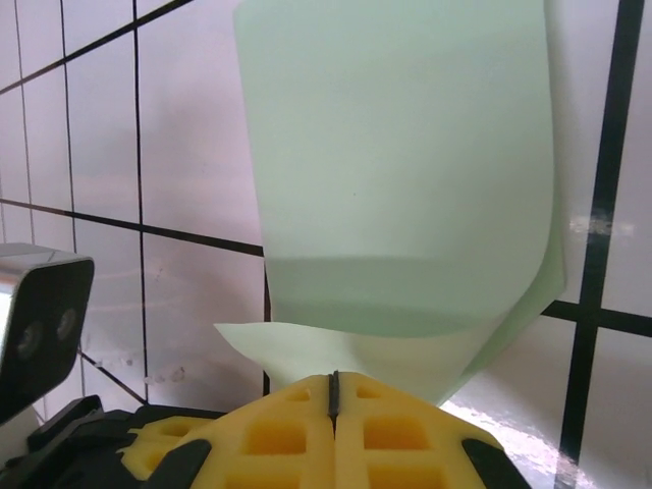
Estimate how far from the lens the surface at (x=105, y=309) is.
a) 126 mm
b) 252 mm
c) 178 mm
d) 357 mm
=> b
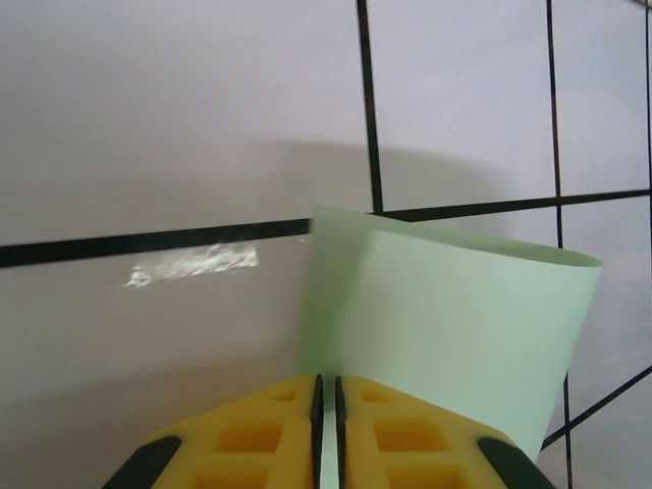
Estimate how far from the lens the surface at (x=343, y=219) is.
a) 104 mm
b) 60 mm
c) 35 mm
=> a
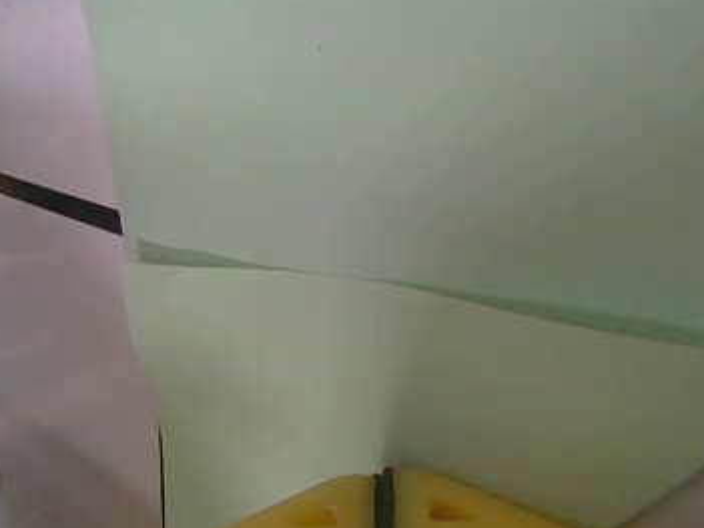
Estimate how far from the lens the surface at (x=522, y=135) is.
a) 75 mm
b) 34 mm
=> a
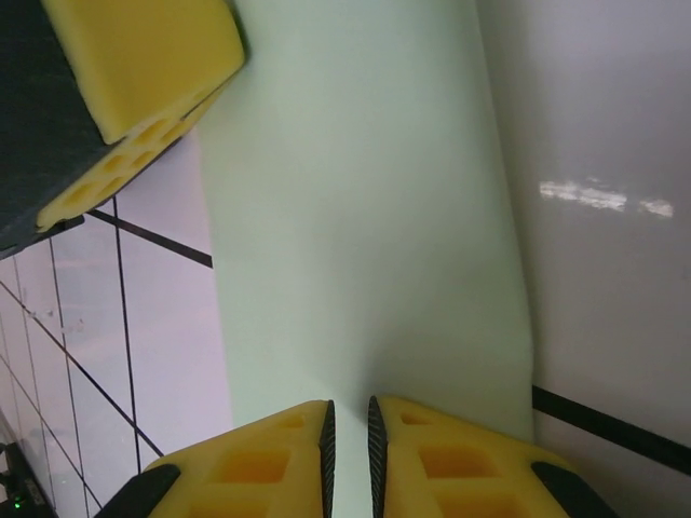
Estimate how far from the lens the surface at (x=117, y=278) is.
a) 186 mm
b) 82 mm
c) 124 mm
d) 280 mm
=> a
